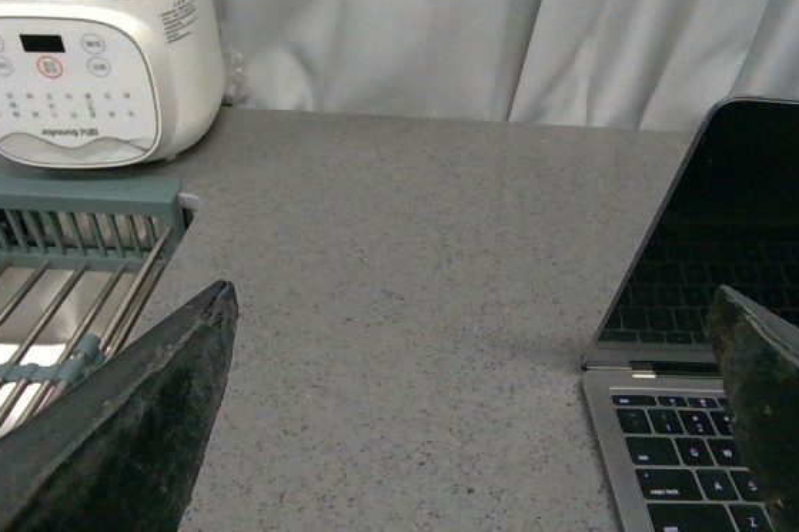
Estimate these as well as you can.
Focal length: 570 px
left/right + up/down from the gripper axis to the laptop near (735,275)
0.152m right; 0.111m down

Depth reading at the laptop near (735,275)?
0.286m

